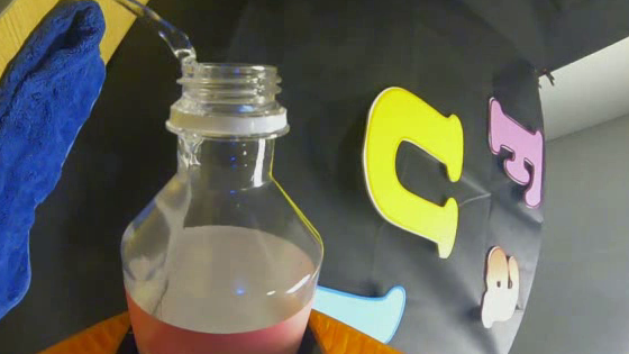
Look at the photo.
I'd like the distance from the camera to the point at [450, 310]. approximately 74.0 cm
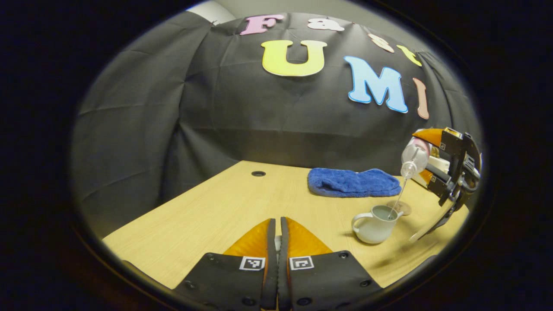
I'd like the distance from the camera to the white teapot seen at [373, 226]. approximately 16.3 cm
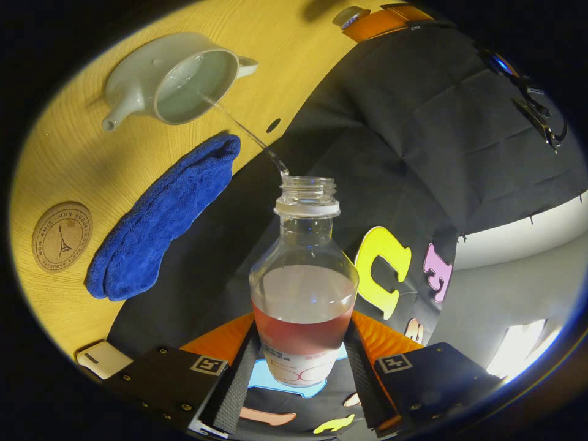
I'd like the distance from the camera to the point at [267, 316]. approximately 8.2 cm
